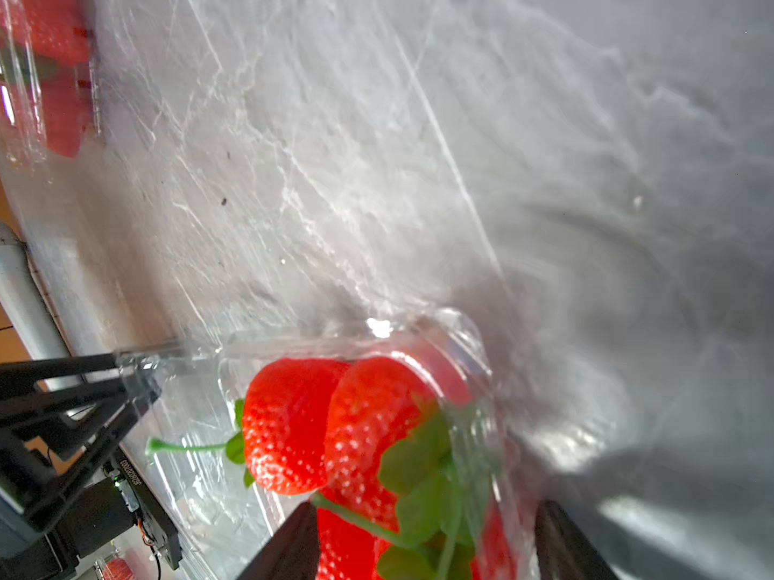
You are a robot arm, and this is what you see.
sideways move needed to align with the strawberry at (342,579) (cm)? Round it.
2 centimeters left
